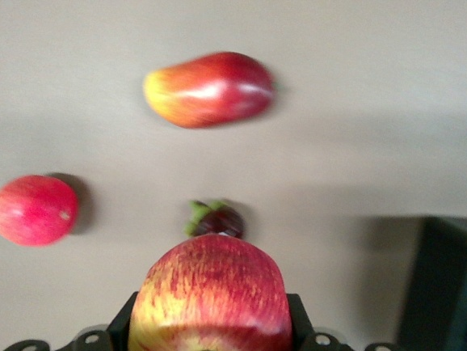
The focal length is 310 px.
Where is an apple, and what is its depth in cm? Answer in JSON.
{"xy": [212, 323], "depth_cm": 11.3}
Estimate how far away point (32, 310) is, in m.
0.42
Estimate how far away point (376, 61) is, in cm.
30.5
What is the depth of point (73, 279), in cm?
39.8
